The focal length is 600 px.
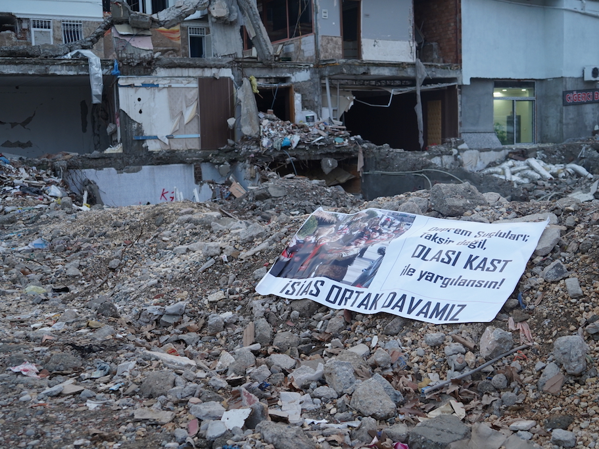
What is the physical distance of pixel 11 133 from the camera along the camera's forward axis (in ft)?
59.3

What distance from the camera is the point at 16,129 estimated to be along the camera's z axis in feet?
59.6

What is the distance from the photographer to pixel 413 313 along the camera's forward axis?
4.84 meters

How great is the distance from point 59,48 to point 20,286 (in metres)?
9.72

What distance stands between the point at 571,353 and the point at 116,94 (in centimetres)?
1398

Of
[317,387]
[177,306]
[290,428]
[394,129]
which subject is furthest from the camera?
[394,129]

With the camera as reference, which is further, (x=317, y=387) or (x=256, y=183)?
(x=256, y=183)

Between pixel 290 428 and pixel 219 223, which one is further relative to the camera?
pixel 219 223

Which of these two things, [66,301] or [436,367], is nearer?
[436,367]

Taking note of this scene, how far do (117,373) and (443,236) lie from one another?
2986 mm

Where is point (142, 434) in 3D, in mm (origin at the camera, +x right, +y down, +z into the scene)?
(-942, 1258, 3602)

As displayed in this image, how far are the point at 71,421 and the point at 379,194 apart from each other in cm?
1261

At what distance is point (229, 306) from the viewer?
19.7ft

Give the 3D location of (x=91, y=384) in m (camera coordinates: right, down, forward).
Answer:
(-1.50, 1.16, 4.35)

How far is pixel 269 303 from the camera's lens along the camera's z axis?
18.9 ft

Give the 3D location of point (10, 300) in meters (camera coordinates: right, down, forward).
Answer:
(-3.20, 0.84, 6.69)

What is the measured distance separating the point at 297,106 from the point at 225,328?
1224 cm

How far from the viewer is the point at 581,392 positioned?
385 cm

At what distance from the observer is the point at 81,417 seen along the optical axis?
378 cm

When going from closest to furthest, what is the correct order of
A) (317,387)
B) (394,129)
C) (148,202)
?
(317,387), (148,202), (394,129)

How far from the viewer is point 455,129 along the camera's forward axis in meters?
19.4

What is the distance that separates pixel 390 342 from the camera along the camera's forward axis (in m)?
4.72

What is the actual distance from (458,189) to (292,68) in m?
11.2
